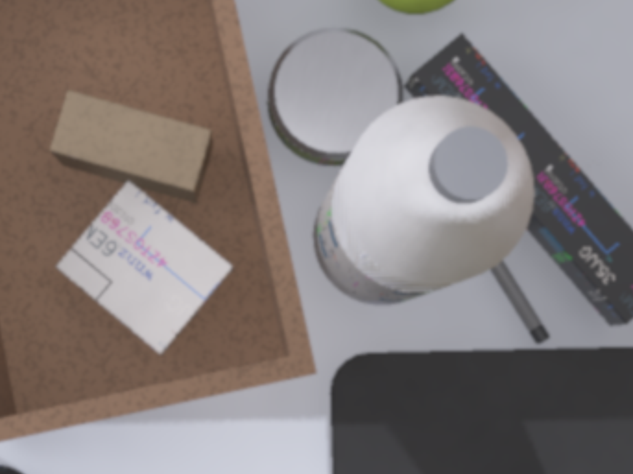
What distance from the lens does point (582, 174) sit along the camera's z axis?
81.3 cm

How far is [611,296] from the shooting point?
80.7 cm

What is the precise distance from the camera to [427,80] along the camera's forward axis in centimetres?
81.3

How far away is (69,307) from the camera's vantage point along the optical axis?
817mm

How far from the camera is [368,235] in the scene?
59.7cm

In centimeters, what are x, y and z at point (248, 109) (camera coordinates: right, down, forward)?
(-4.1, -7.5, 76.4)

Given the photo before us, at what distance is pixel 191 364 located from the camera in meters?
0.819

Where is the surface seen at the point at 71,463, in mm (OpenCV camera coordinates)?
(-155, 144, 811)

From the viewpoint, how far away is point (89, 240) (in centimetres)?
79.4

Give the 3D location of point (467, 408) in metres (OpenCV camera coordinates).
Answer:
(0.095, 0.108, 0.821)

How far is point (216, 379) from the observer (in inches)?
29.44

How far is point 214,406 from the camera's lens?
0.820 metres
